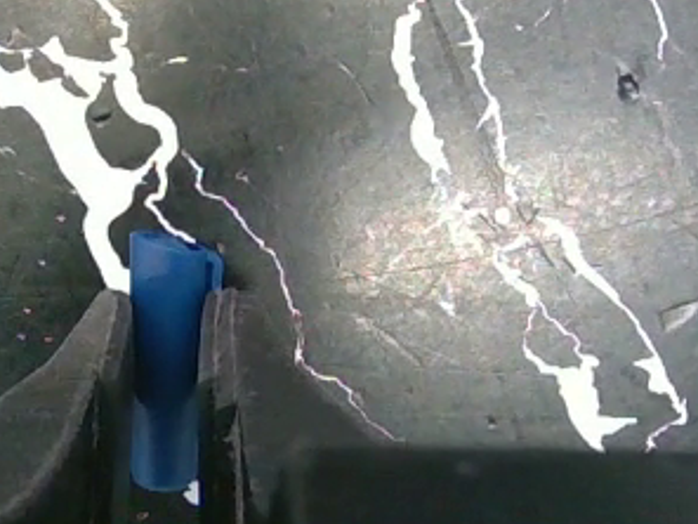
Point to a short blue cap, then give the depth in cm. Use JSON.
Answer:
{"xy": [170, 265], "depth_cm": 13.7}

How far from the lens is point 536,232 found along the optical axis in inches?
6.10

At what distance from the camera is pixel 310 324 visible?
0.506 feet

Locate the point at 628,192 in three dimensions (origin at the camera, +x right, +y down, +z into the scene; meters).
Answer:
(0.044, -0.011, 0.155)

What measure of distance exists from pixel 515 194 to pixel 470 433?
0.04 meters

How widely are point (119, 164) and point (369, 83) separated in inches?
1.63

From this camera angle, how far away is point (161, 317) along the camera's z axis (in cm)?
13.8

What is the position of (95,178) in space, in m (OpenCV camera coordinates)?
(-0.040, -0.013, 0.144)

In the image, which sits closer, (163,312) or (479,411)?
(163,312)

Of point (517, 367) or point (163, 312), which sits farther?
point (517, 367)

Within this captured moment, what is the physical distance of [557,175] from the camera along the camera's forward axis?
0.15m

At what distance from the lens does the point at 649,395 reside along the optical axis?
0.17 meters

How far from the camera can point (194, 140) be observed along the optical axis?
0.14 meters

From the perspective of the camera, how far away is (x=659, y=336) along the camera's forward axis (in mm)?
162

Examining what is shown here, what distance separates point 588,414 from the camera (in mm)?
164

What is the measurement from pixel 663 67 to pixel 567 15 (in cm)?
1.8

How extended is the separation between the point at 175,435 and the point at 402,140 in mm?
58
